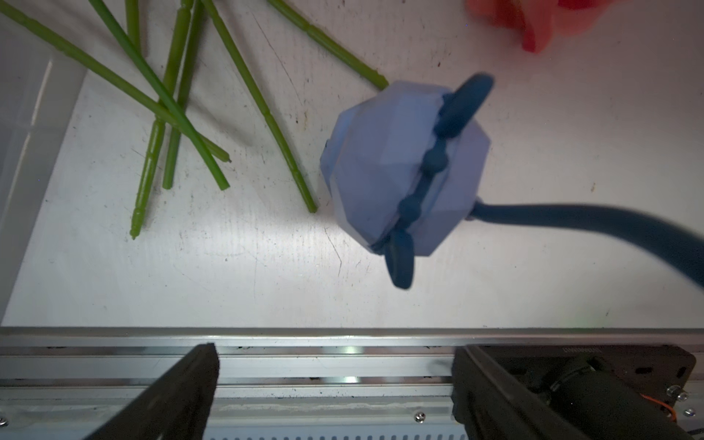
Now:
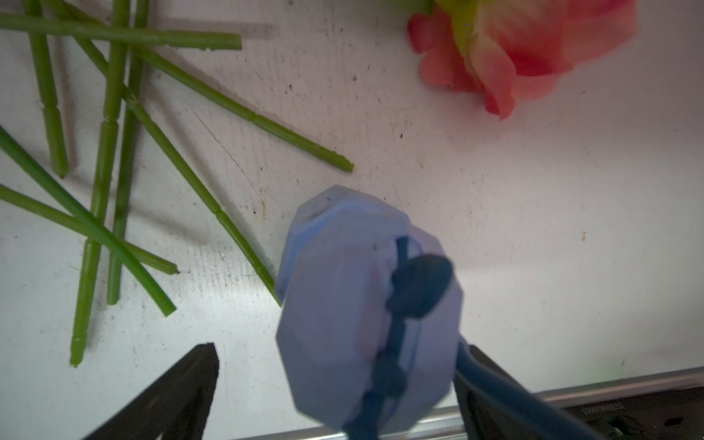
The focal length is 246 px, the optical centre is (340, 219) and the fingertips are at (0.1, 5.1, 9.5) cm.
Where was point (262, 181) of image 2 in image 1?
[307, 92]
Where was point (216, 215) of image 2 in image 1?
[264, 117]
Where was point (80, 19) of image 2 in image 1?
out of view
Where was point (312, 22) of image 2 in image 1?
out of view
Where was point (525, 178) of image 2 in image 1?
[547, 122]
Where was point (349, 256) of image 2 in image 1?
[407, 96]
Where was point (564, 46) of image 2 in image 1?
out of view
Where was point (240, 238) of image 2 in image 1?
[283, 143]
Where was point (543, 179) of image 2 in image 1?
[564, 125]
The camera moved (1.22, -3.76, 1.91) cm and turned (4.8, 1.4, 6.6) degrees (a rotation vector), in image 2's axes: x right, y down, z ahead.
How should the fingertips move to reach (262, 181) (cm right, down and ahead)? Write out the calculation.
In image 1: (307, 92)
Lens distortion: small, but non-square pixels can throw off triangulation
Depth ≈ 13.9 cm
Right of the camera = (x - centre x) × depth / focal length = (262 - 340) × 13.9 / 246 = -4.4 cm
Down from the camera = (y - centre y) × depth / focal length = (181 - 219) × 13.9 / 246 = -2.1 cm
Offset = (right, down, depth) - fingertips = (-4.4, -2.1, 13.9) - (0.1, 5.1, 9.5) = (-4.5, -7.2, 4.4) cm
If I closed now, would that point be between the fingertips? no
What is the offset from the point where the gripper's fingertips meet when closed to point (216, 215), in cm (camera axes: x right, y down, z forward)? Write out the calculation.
In image 1: (264, 117)
Lens distortion: small, but non-square pixels can throw off triangulation
Depth ≈ 13.3 cm
Right of the camera = (x - centre x) × depth / focal length = (216 - 340) × 13.3 / 246 = -6.7 cm
Down from the camera = (y - centre y) × depth / focal length = (215 - 219) × 13.3 / 246 = -0.2 cm
Offset = (right, down, depth) - fingertips = (-6.7, -0.2, 13.3) - (0.1, 5.1, 9.5) = (-6.8, -5.3, 3.8) cm
If I closed now, would that point be between the fingertips? no
